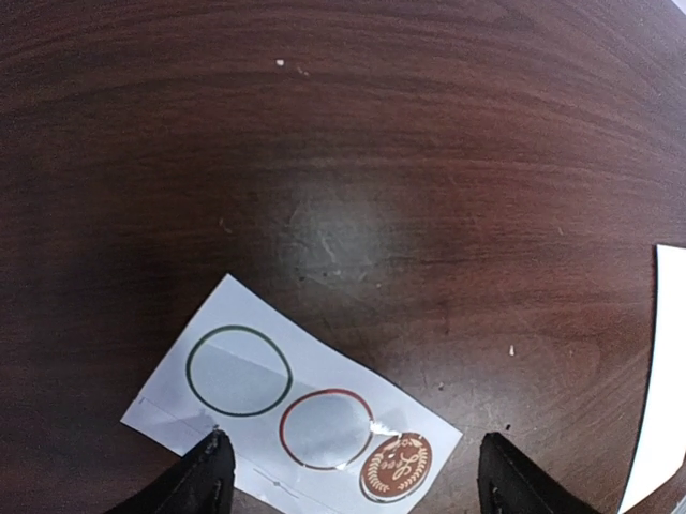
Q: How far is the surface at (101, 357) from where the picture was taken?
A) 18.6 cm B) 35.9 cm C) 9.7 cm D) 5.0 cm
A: C
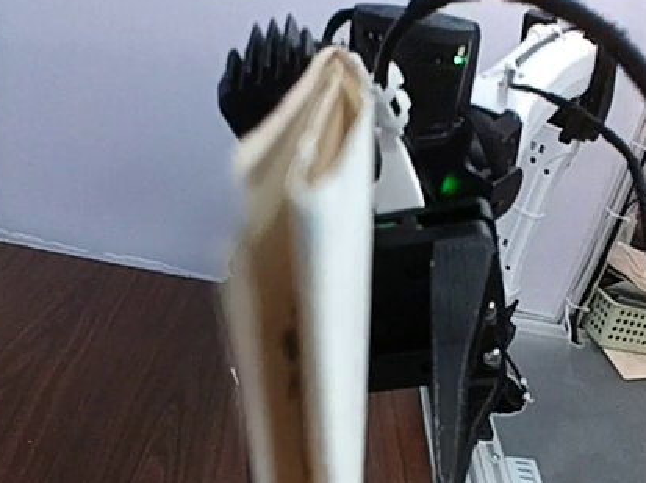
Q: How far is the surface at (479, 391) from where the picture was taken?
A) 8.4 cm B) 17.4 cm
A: B
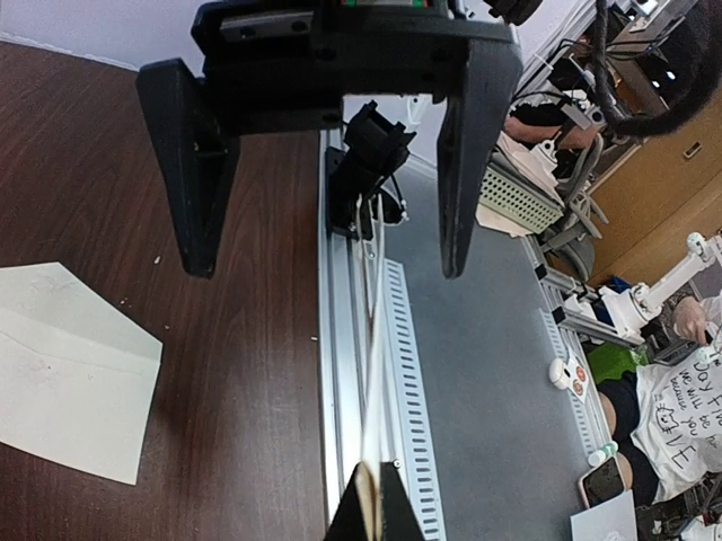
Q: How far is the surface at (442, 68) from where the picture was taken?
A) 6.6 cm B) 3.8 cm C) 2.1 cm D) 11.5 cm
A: D
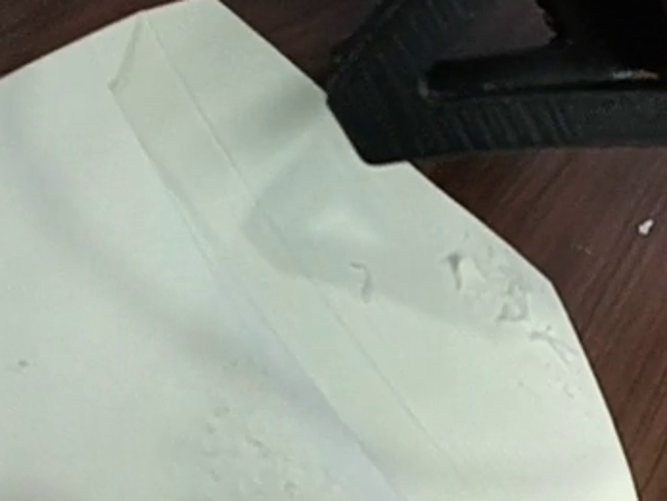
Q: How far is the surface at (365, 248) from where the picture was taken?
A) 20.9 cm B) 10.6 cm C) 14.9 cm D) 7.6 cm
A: C
